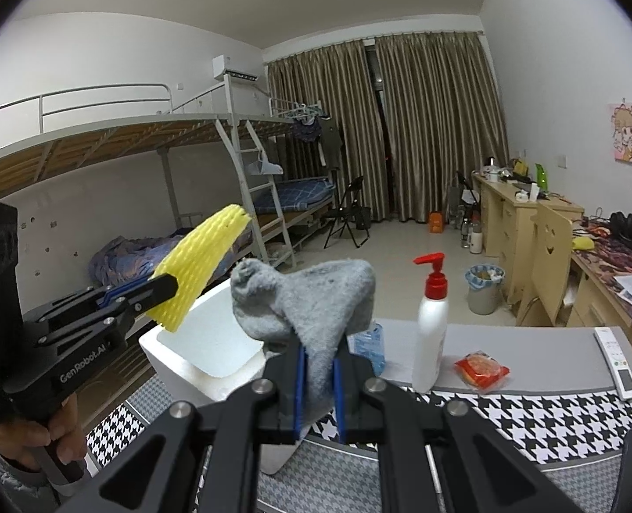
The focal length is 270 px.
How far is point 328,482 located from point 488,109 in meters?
3.944

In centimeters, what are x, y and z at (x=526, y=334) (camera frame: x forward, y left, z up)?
(37.0, -38.9, -14.2)

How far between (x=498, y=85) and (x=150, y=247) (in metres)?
4.338

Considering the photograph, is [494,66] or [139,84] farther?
[494,66]

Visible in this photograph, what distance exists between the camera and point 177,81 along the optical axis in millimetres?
2252

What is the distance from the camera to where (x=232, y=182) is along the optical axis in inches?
127.33

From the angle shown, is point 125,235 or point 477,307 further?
point 125,235

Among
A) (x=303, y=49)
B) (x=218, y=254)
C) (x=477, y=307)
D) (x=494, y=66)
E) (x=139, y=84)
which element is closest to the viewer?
(x=218, y=254)

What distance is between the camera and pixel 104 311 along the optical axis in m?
0.123

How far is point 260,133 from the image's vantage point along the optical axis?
10.143ft

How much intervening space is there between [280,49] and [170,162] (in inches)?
107.48

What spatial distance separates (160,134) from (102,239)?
39.17 inches

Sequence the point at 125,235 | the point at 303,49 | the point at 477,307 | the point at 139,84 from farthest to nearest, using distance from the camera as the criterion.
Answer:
the point at 303,49, the point at 125,235, the point at 477,307, the point at 139,84

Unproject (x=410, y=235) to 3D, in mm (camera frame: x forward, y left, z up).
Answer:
(3163, -1154, 260)

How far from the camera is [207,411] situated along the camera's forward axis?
69 mm

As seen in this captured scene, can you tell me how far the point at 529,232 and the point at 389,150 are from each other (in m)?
2.690

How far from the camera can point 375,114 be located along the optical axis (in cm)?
329.3

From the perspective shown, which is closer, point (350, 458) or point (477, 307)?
point (350, 458)

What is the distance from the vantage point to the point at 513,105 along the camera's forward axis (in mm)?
2119

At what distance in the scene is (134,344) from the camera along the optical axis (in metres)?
1.512

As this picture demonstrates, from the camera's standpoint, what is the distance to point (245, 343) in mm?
402

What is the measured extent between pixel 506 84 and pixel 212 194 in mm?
3850

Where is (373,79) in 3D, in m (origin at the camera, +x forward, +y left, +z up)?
(3.196, -0.814, 2.556)
